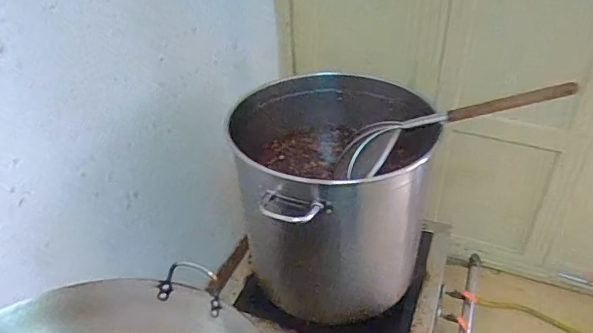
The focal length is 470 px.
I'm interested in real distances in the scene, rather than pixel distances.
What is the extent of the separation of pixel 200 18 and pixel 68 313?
90.2cm

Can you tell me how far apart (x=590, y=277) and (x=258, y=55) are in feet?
4.329

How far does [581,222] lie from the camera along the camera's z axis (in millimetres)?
1392

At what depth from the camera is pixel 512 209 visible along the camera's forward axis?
4.799 ft

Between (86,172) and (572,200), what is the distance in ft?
4.430

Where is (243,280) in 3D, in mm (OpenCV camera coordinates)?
(-136, 299, 1234)

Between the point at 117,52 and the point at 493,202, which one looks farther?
the point at 493,202

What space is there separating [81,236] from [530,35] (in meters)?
1.107

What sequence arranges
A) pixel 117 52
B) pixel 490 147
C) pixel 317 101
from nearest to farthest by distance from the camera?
pixel 117 52 < pixel 317 101 < pixel 490 147

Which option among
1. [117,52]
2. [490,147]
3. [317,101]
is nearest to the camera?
[117,52]

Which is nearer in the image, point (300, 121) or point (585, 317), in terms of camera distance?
point (300, 121)

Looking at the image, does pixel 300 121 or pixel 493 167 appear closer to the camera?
pixel 300 121

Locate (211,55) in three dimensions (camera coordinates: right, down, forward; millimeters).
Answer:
(-257, -343, 1481)

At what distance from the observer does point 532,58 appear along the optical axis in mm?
1088

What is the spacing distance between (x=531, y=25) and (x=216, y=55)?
3.014 feet

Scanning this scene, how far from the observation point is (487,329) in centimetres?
149.7

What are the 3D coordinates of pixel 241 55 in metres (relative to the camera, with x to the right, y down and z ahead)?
(-0.170, -0.354, 1.524)

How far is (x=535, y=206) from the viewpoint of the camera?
4.685ft

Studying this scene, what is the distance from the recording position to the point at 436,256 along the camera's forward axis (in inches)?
54.97

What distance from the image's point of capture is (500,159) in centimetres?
137.9

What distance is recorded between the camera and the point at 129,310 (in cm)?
80.2

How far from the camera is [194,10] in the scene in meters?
1.344

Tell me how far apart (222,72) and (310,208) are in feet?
2.603
